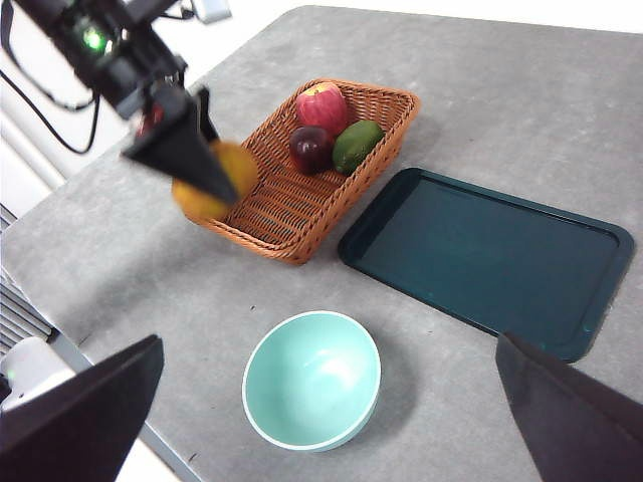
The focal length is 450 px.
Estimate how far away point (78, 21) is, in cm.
33.5
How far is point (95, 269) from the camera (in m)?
0.617
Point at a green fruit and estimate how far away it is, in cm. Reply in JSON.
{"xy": [356, 147], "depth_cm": 54.9}
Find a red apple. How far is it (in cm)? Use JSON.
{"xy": [322, 105], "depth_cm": 59.6}
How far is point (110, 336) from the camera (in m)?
0.535
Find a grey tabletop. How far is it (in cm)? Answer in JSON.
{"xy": [564, 90], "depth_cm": 60.6}
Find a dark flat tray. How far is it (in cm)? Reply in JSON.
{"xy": [485, 259], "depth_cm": 46.8}
